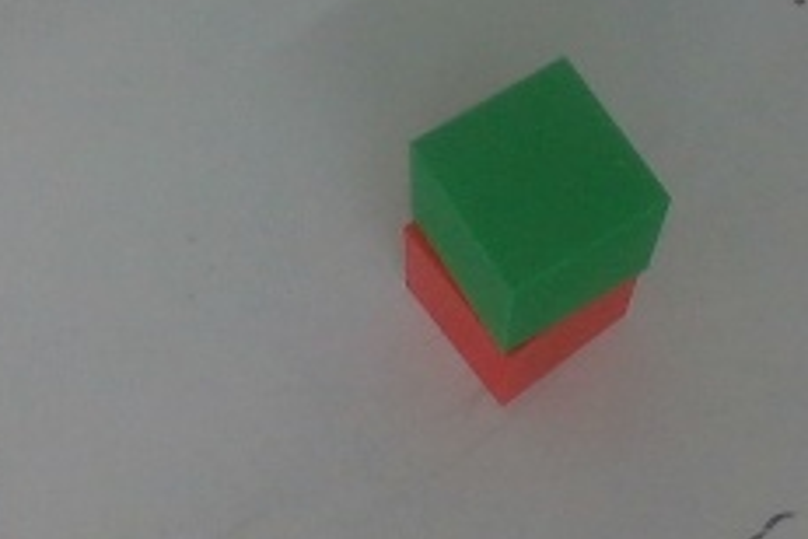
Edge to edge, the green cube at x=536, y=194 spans 2.3 inches.
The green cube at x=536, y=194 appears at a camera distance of 15.6 inches.
